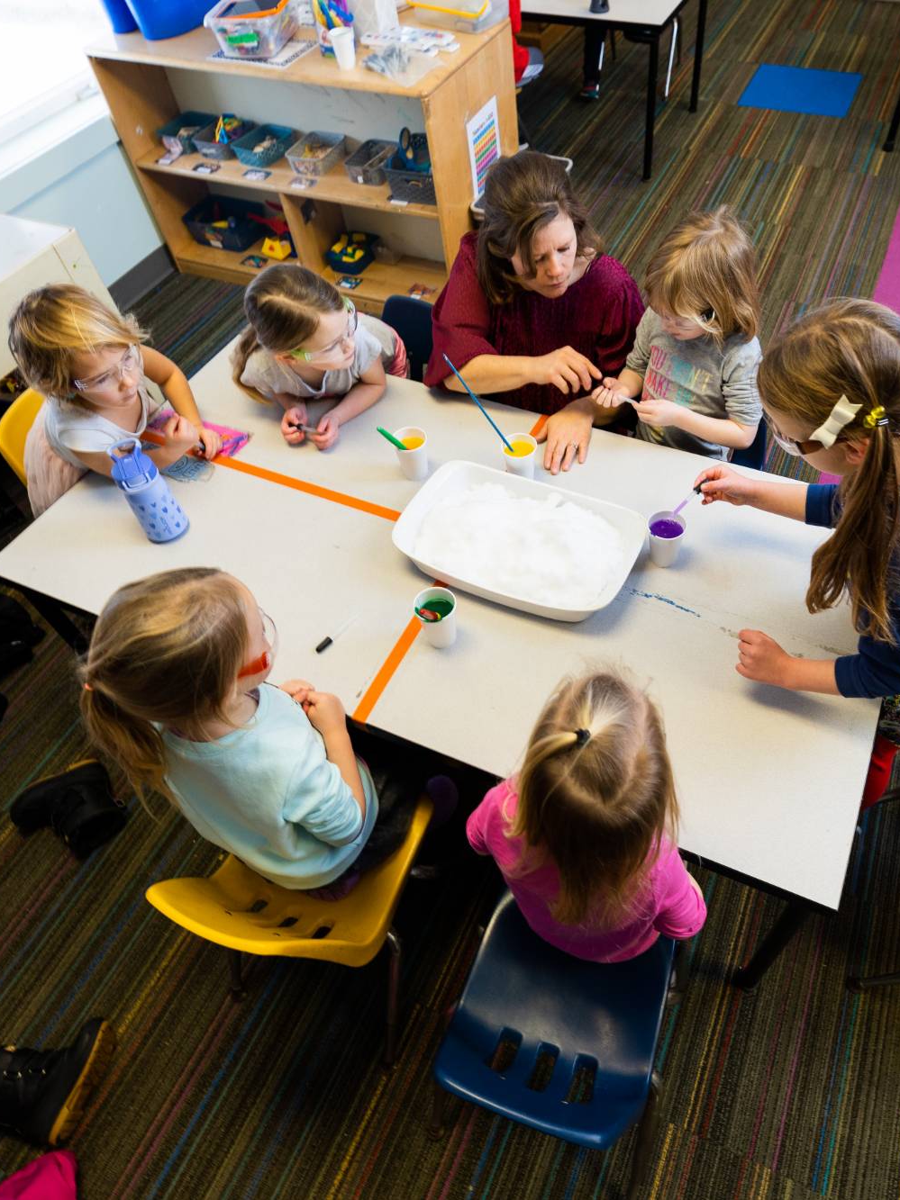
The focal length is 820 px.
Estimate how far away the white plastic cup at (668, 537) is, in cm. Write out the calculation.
Opposite edges: (665, 510), (668, 567)
True size ≈ 11.1 cm
Apparent size = √((668 − 665)² + (567 − 510)²) = 57 px
Distance = focal length × true size ÷ apparent size = 820 × 11.1 ÷ 57 = 159.7 cm
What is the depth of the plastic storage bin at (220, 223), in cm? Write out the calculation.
Opposite edges: (183, 217), (266, 231)
True size ≈ 39.1 cm
Apparent size = √((266 − 183)² + (231 − 217)²) = 84 px
Distance = focal length × true size ÷ apparent size = 820 × 39.1 ÷ 84 = 381.7 cm
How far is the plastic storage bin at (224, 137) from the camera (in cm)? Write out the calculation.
Opposite edges: (193, 143), (255, 124)
True size ≈ 27.3 cm
Apparent size = √((255 − 193)² + (143 − 124)²) = 65 px
Distance = focal length × true size ÷ apparent size = 820 × 27.3 ÷ 65 = 344.4 cm
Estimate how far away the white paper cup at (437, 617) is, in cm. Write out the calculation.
Opposite edges: (435, 586), (435, 648)
True size ≈ 11.5 cm
Apparent size = 648 − 586 = 62 px
Distance = focal length × true size ÷ apparent size = 820 × 11.5 ÷ 62 = 152.1 cm
